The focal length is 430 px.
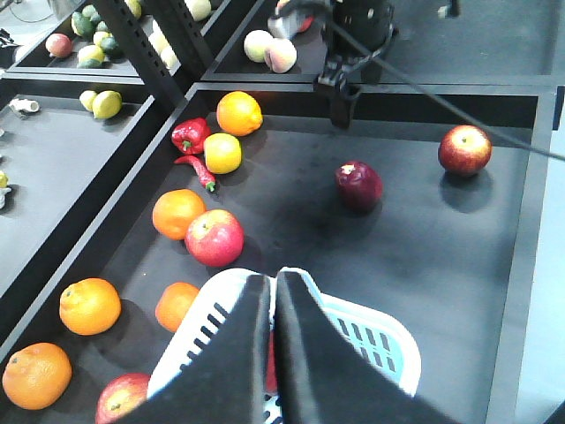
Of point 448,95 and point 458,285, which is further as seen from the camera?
point 448,95

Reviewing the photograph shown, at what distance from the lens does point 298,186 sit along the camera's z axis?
814 millimetres

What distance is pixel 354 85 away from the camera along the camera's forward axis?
53.8 centimetres

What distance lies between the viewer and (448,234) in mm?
652

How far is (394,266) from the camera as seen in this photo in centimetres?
65.0

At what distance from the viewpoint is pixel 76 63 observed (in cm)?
147.7

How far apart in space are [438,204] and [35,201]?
92.4 centimetres

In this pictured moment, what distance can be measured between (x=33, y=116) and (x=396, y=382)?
51.83 inches

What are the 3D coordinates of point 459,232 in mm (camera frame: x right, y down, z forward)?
(276, 58, 649)

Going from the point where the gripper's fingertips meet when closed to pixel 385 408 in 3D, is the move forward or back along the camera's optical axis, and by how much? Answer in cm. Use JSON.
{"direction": "back", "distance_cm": 6.1}

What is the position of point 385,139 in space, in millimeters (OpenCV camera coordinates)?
(209, -103, 815)

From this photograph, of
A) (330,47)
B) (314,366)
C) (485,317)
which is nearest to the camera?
(314,366)

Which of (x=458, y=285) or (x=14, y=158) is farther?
(x=14, y=158)

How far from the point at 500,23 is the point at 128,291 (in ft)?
3.021

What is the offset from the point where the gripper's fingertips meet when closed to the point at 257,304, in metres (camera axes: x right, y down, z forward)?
(-0.004, -0.006, -0.026)

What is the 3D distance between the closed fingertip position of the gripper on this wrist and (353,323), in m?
0.398

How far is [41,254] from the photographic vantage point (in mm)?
851

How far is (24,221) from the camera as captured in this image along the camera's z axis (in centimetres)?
103.1

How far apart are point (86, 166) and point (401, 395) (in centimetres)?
113.5

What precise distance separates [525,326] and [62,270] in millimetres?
724

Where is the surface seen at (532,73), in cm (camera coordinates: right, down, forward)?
(47.1, -22.0, 79.4)

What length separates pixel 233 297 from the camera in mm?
567

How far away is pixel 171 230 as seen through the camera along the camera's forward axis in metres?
0.775

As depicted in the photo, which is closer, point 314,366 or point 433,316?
point 314,366

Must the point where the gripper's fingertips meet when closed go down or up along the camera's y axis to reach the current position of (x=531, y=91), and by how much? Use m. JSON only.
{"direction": "up", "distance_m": 0.190}

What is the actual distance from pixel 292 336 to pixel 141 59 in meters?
0.923

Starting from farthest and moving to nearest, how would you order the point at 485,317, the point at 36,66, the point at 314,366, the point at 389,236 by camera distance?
the point at 36,66 → the point at 389,236 → the point at 485,317 → the point at 314,366
